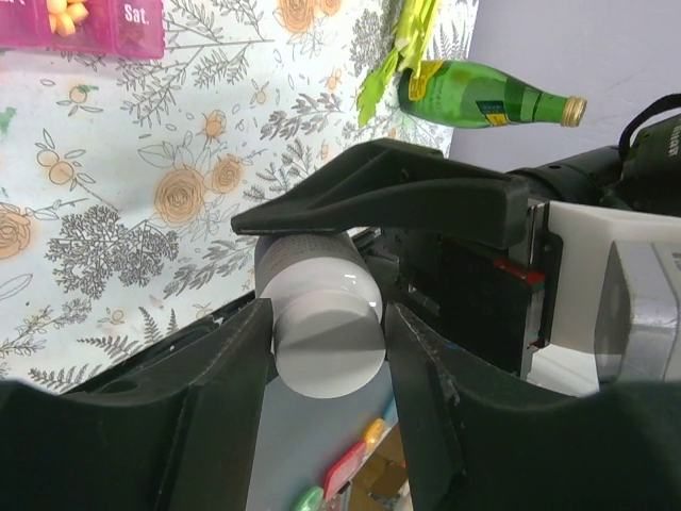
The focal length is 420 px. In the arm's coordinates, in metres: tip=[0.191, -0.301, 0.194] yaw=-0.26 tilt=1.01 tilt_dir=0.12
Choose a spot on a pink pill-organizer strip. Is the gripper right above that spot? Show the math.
Pink pill-organizer strip: at (119, 27)
Spot straight below the gripper: (328, 309)
Offset right in the image: about 0.036 m, ignoring height (the point only appears left of the landing spot because of the viewpoint)
Offset up in the image: about 0.083 m
Image right, in the arm's axes = (cos(yaw), sin(yaw)) = (cos(-0.26), sin(-0.26)) = (0.966, -0.257)
Image up, in the arm's axes = (-sin(yaw), cos(yaw)) = (0.257, 0.966)
Move = offset right * image right + offset up * image up = 0.036 * (0.966, -0.257) + 0.083 * (0.257, 0.966) = (0.056, 0.071) m
Goal = tip + move = (0.191, -0.301) + (0.056, 0.071) = (0.247, -0.230) m
Distance to move = sqrt(0.056^2 + 0.071^2) = 0.090 m
Lined up (within 0.02 m)? 0.090 >= 0.02, so no
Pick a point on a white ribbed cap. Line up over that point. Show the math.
White ribbed cap: at (330, 343)
Spot straight below the gripper: (328, 309)
Offset right in the image: about -0.010 m
Offset up in the image: about -0.005 m
Image right, in the arm's axes = (cos(yaw), sin(yaw)) = (cos(-0.26), sin(-0.26)) = (0.966, -0.257)
Image up, in the arm's axes = (-sin(yaw), cos(yaw)) = (0.257, 0.966)
Move = offset right * image right + offset up * image up = -0.010 * (0.966, -0.257) + (-0.005) * (0.257, 0.966) = (-0.011, -0.002) m
Goal = tip + move = (0.191, -0.301) + (-0.011, -0.002) = (0.180, -0.303) m
Distance to move = sqrt((-0.011)^2 + (-0.002)^2) = 0.011 m
Lined up already (within 0.02 m)? 0.011 < 0.02, so yes
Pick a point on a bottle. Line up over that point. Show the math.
Bottle: at (454, 93)
Spot straight below the gripper: (328, 309)
Offset right in the image: about 0.360 m
Offset up in the image: about 0.010 m
Image right, in the arm's axes = (cos(yaw), sin(yaw)) = (cos(-0.26), sin(-0.26)) = (0.966, -0.257)
Image up, in the arm's axes = (-sin(yaw), cos(yaw)) = (0.257, 0.966)
Move = offset right * image right + offset up * image up = 0.360 * (0.966, -0.257) + 0.010 * (0.257, 0.966) = (0.350, -0.083) m
Goal = tip + move = (0.191, -0.301) + (0.350, -0.083) = (0.541, -0.384) m
Distance to move = sqrt(0.350^2 + (-0.083)^2) = 0.360 m
Lined up already (within 0.02 m)? 0.360 >= 0.02, so no
